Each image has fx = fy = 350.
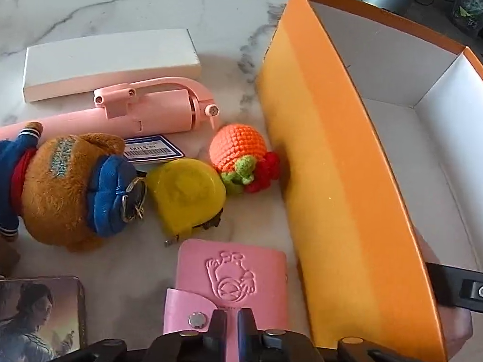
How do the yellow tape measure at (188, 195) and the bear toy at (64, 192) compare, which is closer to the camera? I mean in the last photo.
The bear toy
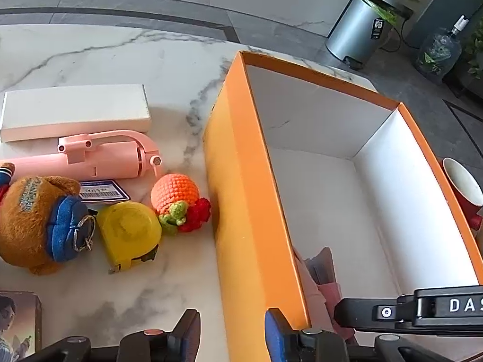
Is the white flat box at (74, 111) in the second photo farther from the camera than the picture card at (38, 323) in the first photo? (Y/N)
Y
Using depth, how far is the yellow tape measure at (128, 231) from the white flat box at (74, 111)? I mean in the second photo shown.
About 14.2cm
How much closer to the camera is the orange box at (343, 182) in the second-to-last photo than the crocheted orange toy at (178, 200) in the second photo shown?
9.7cm
